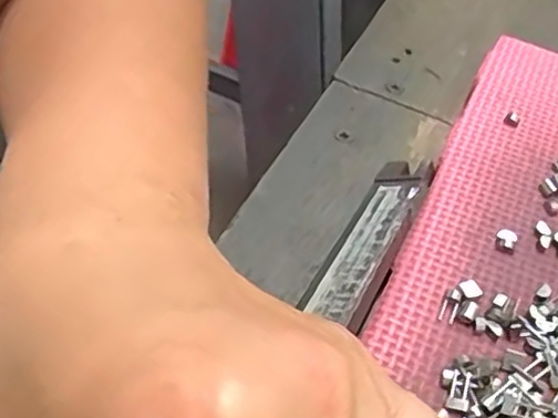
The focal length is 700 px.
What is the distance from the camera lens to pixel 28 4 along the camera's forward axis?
244 mm

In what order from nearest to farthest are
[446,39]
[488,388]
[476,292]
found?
[488,388], [476,292], [446,39]

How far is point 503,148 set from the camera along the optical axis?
276mm

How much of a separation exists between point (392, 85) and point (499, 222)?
10.1 centimetres

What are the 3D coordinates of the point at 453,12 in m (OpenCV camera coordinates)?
(0.096, -0.107, 0.381)

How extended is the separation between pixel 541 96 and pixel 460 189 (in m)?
0.077

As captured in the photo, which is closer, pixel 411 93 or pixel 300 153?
pixel 300 153

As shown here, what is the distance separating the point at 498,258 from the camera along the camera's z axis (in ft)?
0.776

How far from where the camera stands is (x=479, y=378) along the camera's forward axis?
0.197m

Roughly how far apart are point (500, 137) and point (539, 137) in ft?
0.056

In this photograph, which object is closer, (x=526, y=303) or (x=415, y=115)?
(x=526, y=303)

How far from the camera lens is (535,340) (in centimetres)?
21.0

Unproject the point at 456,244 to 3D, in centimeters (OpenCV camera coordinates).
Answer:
(6.2, 1.2, 23.9)

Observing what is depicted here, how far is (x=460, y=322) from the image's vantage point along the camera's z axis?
0.214 m

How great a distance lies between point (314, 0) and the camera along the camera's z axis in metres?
0.672

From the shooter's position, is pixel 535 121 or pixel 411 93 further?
pixel 411 93

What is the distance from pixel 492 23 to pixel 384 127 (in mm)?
121

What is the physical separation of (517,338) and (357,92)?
0.478 ft

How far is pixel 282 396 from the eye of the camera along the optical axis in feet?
0.360

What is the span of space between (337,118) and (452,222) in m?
0.080

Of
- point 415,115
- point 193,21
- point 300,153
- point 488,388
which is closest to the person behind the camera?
point 488,388

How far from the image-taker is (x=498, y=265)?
0.234 m

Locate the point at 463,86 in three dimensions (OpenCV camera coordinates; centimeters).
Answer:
(8.6, -5.7, 32.2)
